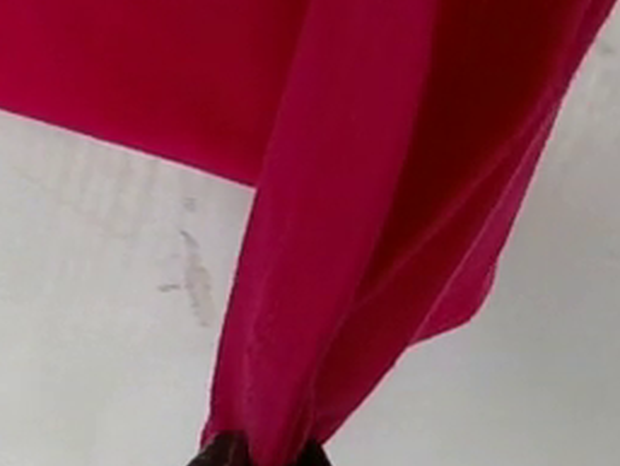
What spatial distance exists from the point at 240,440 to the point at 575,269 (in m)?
0.148

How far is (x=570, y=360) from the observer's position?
27.1cm

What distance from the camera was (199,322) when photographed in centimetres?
26.6

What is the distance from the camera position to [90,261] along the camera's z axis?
0.847ft

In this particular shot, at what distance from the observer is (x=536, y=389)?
276 mm

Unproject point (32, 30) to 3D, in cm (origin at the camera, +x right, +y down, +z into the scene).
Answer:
(-6.5, -4.7, 22.8)

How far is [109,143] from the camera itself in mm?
244

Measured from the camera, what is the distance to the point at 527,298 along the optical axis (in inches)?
10.34

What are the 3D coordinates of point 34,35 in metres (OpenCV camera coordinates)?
(-0.065, -0.046, 0.228)

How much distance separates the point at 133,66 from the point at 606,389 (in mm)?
162

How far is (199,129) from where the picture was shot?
0.239 meters

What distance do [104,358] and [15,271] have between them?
0.117 ft

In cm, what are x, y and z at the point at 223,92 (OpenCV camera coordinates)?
(-2.1, -3.3, 23.3)

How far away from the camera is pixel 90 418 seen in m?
0.281

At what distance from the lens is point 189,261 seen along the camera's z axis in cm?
25.8
